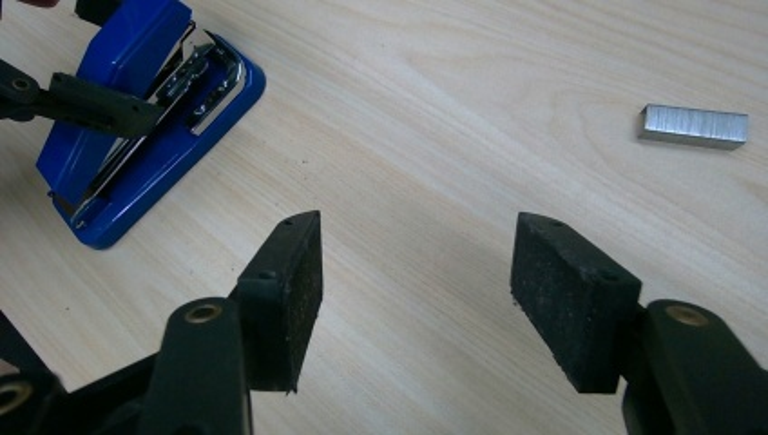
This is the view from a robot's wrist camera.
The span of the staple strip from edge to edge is 14 millimeters.
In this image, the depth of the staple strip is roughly 159 millimeters.
